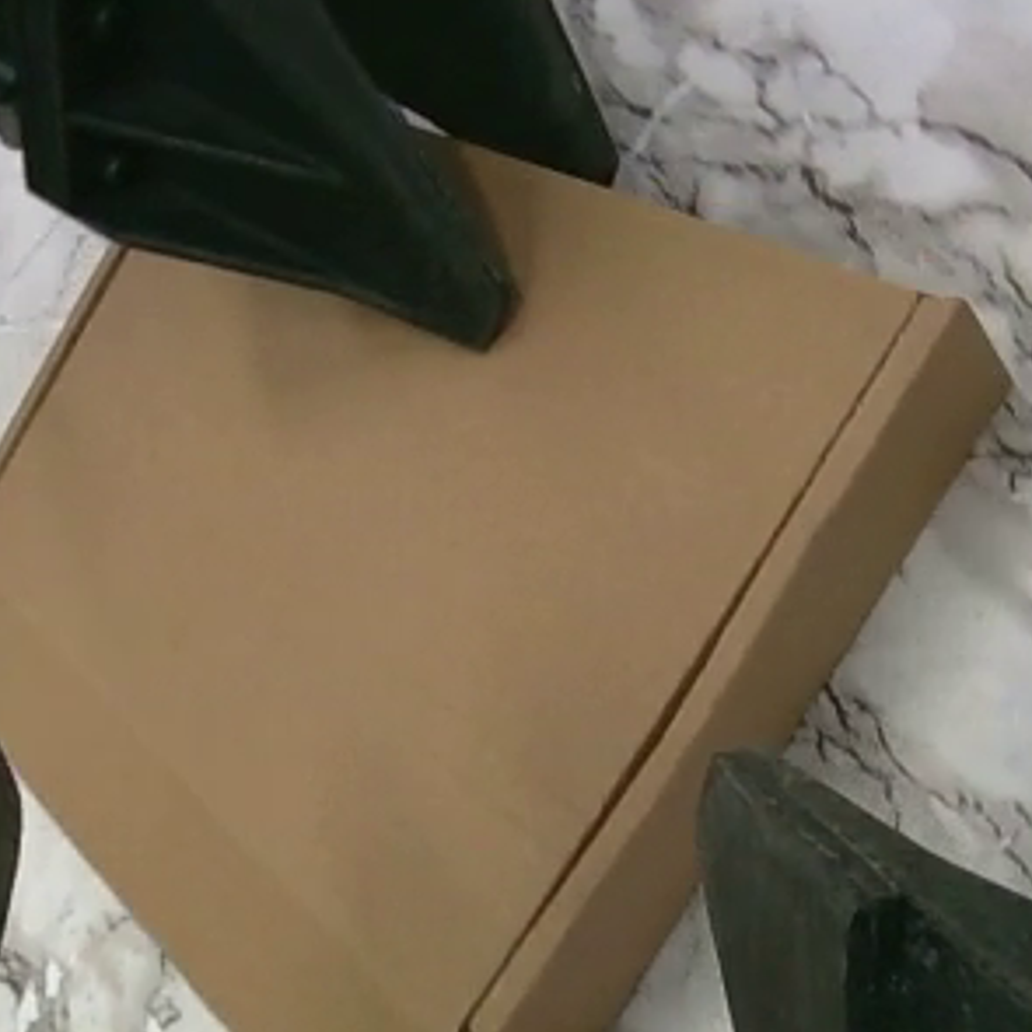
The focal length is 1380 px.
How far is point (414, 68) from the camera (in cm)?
26.7
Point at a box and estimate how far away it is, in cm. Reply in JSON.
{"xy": [369, 631], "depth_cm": 24.4}
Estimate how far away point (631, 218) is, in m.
0.233
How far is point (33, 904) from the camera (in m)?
0.331
